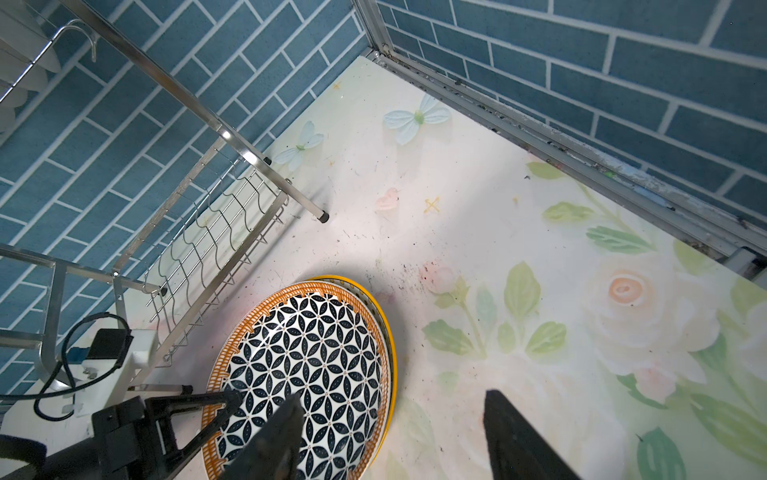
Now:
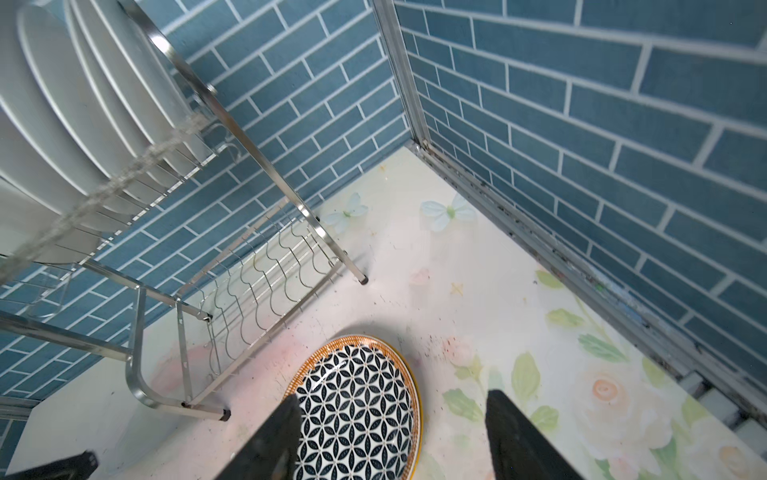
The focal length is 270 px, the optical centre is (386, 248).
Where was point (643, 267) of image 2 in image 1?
[671, 124]
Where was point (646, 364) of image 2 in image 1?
[680, 248]
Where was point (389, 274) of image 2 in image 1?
[352, 205]
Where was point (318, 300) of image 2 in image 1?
[275, 249]
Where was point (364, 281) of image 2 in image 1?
[324, 218]
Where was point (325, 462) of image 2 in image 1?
hidden
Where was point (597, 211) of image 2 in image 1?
[605, 57]
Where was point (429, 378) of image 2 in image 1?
[405, 314]
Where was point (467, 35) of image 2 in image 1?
out of view
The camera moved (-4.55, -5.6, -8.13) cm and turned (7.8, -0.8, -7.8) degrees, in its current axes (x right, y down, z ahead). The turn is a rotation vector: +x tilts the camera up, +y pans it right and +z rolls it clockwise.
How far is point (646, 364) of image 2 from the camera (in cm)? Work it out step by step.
In image 1: (680, 248)
Lens distortion: small, but non-square pixels can throw off triangulation
Depth ≈ 29.6 cm
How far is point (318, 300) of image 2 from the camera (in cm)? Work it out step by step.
In image 1: (275, 249)
Lens distortion: small
Without the rotation = (275, 249) rotated by (-7.8, 0.8, 7.8) degrees = (277, 271)
Shift in x = 277 − 318 = -41 px
Pixels from centre = 277 − 386 = -109 px
Depth = (focal length × move right − pixels from centre × move ahead) / shift = (270 × (-4.55) − (-109) × (-8.13)) / (-41) = (-1228.5 − 886.17) / (-41) = -2114.67 / (-41) = 51.6 cm
